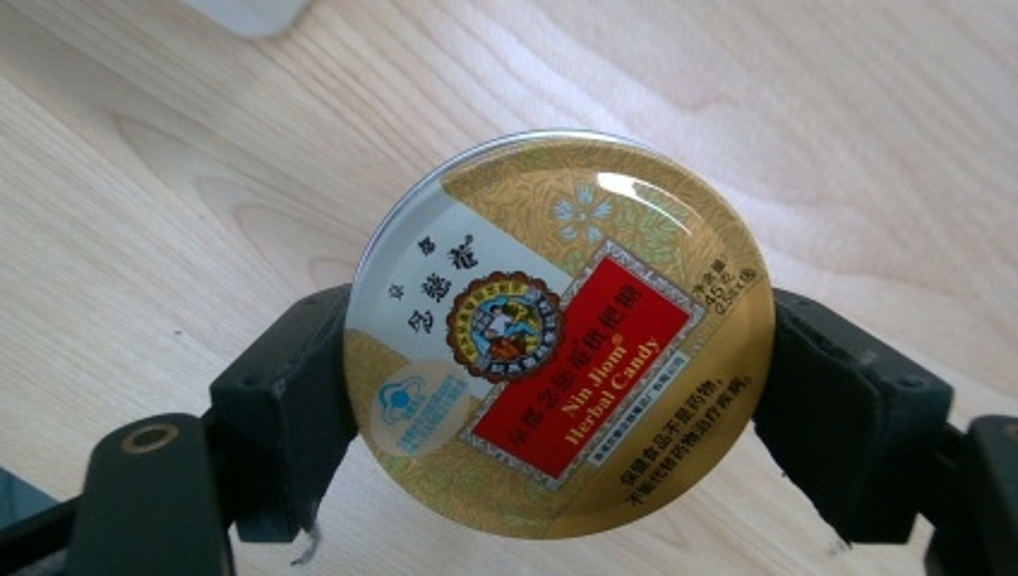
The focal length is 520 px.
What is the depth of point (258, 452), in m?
0.065
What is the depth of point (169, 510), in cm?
5.1
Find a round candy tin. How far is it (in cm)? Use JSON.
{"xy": [555, 354], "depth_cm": 7.2}
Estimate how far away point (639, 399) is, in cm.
7.5
